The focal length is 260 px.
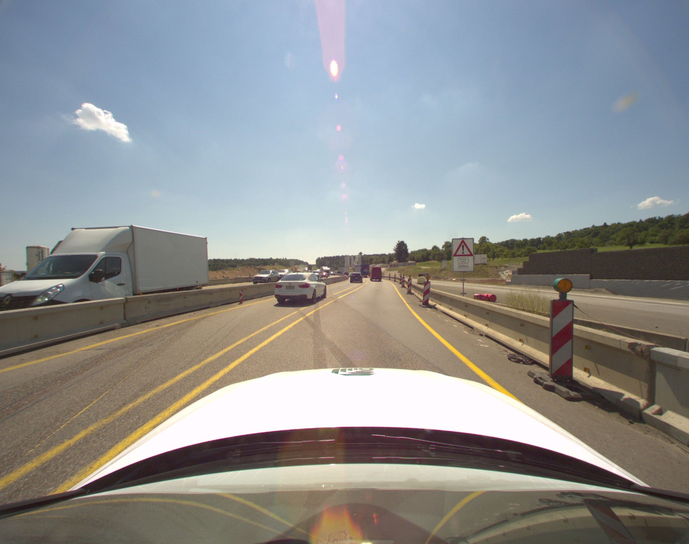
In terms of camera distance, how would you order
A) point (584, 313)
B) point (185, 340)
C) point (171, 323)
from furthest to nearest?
point (584, 313)
point (171, 323)
point (185, 340)

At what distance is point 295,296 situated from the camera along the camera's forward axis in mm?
10806

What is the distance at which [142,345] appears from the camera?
5284mm

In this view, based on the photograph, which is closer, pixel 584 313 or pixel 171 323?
pixel 171 323

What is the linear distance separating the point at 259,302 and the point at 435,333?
8.97 meters

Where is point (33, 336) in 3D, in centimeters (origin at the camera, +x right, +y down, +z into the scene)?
(-620, 128, 506)

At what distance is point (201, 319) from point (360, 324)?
5.10 m

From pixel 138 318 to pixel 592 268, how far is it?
132ft

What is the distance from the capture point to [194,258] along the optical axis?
472 inches

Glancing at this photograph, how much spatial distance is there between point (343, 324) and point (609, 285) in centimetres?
3442

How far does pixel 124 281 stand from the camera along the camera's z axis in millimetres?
8556

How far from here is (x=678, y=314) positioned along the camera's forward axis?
14.4 meters

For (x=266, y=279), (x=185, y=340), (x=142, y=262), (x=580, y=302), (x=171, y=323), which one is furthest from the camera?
(x=266, y=279)

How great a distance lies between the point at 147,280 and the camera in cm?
939

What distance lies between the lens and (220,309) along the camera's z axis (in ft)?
34.4

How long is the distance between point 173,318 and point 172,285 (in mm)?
2806

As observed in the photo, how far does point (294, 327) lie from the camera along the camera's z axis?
23.1 ft

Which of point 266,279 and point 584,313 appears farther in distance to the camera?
point 266,279

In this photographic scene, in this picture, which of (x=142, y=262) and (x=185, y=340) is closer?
(x=185, y=340)

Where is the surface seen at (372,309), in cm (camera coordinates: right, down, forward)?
(98, 159, 1076)

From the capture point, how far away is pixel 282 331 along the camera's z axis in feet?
21.6

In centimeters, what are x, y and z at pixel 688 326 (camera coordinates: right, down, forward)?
(1485, 243, 1128)

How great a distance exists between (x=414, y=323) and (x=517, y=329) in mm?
2945
